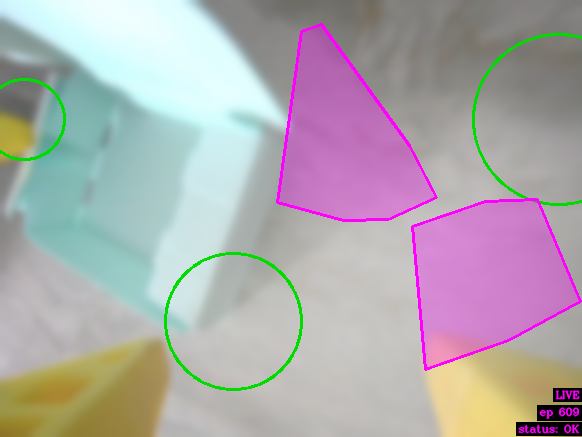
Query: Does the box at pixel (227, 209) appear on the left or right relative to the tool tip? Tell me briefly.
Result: From what I can see, left.
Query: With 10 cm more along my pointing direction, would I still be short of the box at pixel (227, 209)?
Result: No
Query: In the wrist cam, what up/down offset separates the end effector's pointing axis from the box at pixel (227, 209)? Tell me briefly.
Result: Looks like 0.4 cm up.
